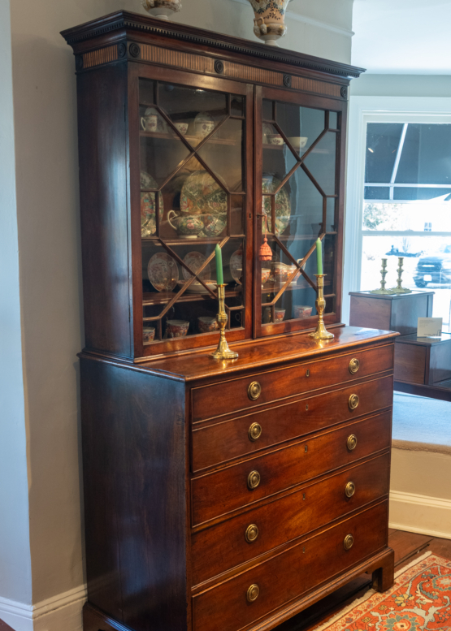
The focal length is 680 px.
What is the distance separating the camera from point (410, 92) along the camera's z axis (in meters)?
4.75

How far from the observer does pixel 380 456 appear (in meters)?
2.69

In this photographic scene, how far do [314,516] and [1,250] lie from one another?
1.40 m

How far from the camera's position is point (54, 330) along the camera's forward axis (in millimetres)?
2214

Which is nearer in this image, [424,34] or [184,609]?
[184,609]

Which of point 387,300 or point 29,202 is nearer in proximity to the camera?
point 29,202

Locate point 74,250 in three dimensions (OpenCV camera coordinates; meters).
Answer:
(-0.50, -0.21, 2.24)

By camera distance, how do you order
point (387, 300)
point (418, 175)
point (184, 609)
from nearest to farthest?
1. point (184, 609)
2. point (387, 300)
3. point (418, 175)

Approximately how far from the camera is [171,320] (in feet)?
7.04

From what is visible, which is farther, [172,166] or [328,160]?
[328,160]

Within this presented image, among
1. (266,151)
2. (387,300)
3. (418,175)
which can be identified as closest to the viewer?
(266,151)

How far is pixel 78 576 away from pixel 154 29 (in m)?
1.80

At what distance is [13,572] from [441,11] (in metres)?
3.09

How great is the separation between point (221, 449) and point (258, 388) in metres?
0.23

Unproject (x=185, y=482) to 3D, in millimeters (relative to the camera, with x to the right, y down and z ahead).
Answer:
(-114, 480, 1932)

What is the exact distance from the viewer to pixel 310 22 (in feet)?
9.78

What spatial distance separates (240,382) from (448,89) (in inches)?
141

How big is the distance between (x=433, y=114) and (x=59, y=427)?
145 inches

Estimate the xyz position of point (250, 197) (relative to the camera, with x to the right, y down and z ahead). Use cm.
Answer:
(8, -40, 231)

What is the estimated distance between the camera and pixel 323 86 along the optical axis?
253 cm

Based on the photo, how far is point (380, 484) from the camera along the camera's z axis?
271 centimetres

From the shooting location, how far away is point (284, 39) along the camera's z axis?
287 cm

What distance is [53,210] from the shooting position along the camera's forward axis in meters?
2.18
